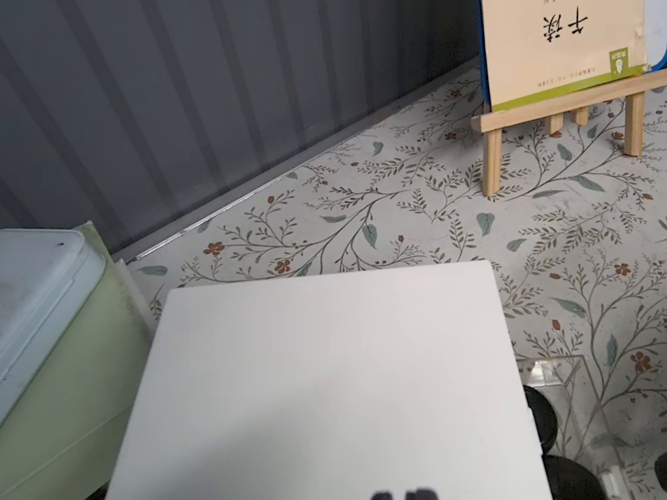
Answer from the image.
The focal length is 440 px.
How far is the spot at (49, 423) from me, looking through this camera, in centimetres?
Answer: 26 centimetres
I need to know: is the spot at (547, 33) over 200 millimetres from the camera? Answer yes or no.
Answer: yes
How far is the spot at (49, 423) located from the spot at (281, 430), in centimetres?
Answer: 15 centimetres
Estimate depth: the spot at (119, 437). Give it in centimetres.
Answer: 26 centimetres
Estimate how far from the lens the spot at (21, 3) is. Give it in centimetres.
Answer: 36 centimetres
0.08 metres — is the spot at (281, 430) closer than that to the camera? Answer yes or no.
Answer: no
